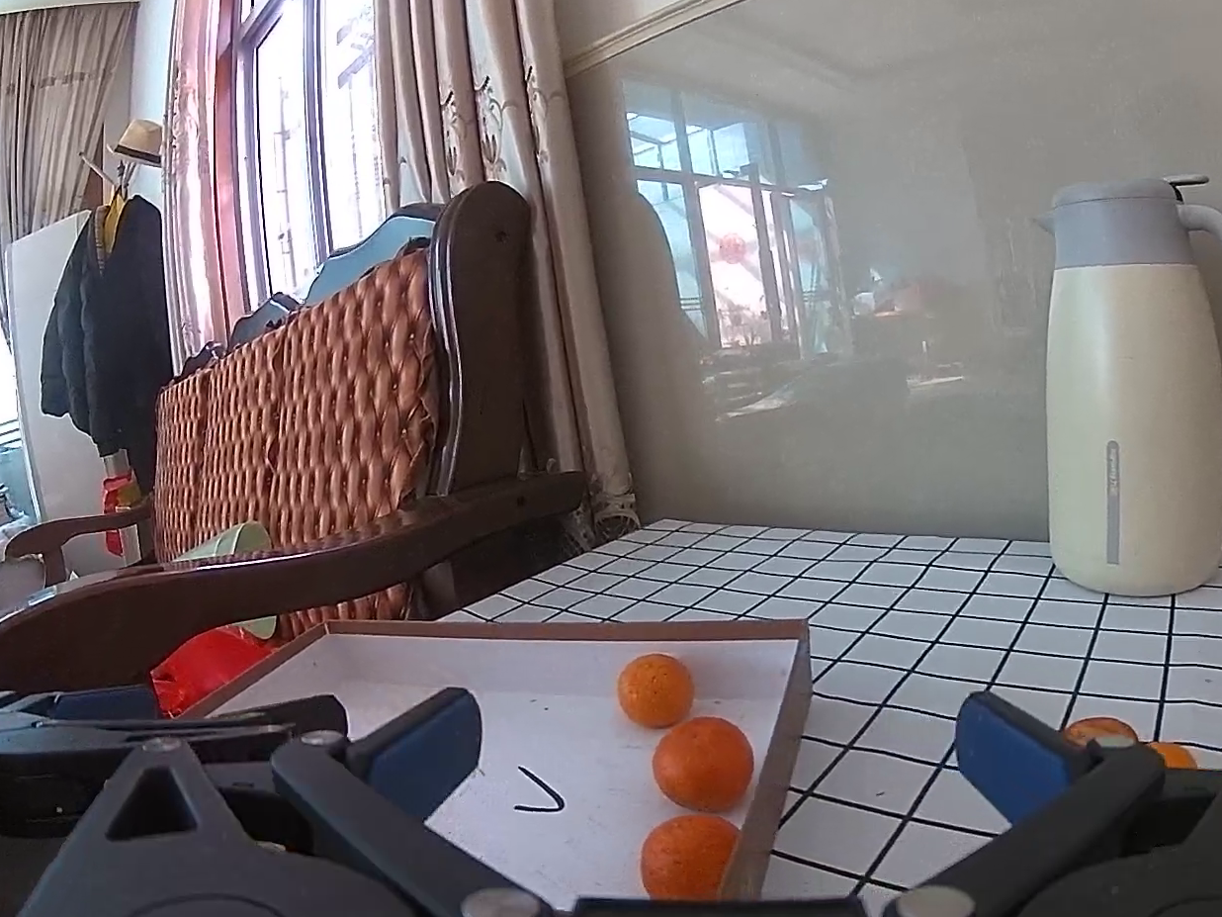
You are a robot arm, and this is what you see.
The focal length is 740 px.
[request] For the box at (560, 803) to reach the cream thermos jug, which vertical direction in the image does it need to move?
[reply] up
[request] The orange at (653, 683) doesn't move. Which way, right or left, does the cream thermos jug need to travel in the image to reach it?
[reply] left
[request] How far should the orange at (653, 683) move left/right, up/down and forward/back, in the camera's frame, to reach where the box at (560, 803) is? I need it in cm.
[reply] left by 3.9 cm, down by 4.8 cm, back by 4.7 cm
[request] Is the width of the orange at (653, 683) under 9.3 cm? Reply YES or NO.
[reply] YES
